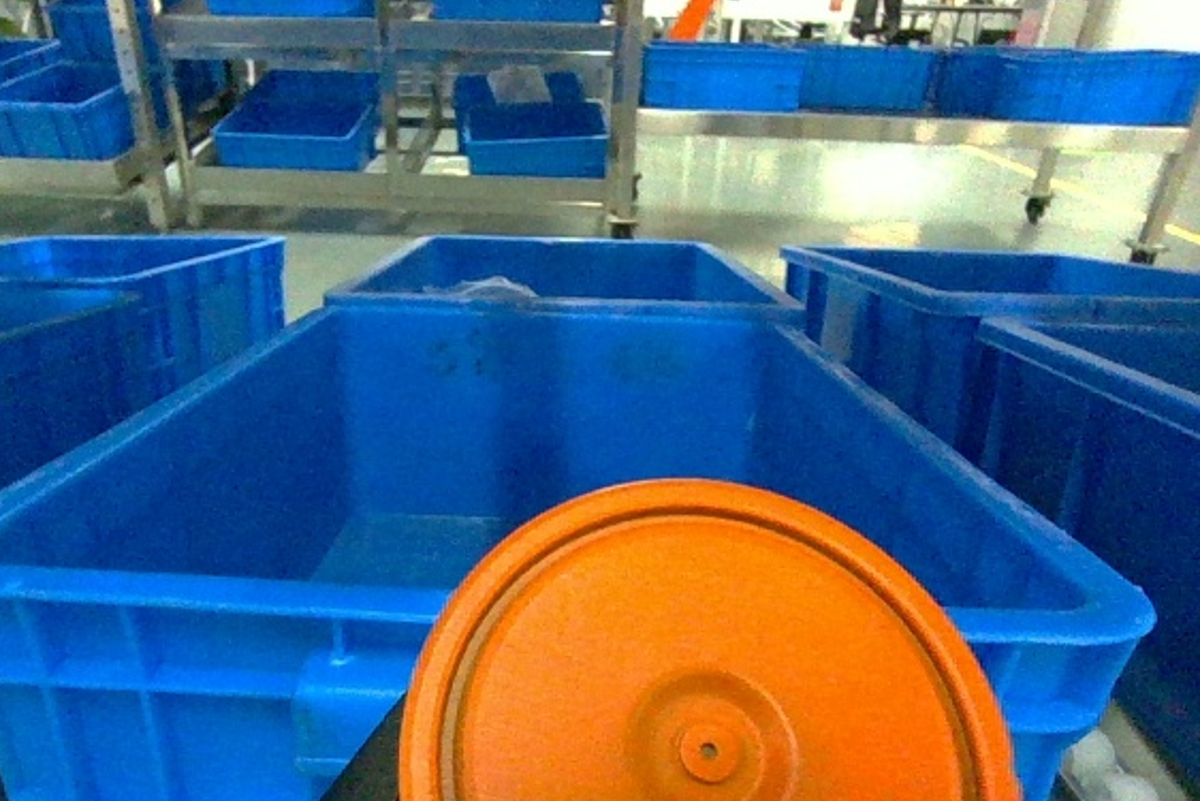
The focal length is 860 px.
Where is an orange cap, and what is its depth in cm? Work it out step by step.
Pixel: (709, 744)
Endpoints: (402, 740), (1006, 740)
Size in the image = 1006 - 402 = 604 px
Physical size ≈ 4.6 cm
Depth = focal length * physical size / size in the image = 860 * 4.6 / 604 = 6.5 cm
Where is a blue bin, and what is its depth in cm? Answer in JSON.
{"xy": [897, 315], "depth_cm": 69.4}
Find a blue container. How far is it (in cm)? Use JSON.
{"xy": [201, 603], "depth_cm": 20.0}
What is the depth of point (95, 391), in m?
0.580
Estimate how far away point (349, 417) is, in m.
0.608
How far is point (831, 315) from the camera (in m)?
0.869
